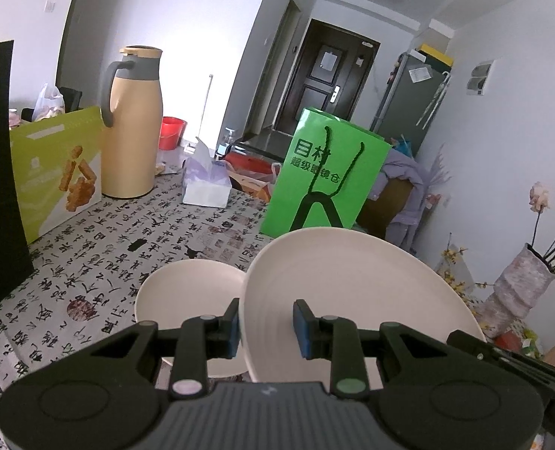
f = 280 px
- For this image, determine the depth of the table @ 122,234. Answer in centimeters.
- 46.2 cm
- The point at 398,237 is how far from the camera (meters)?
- 1.209 m
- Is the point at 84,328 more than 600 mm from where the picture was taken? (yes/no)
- no
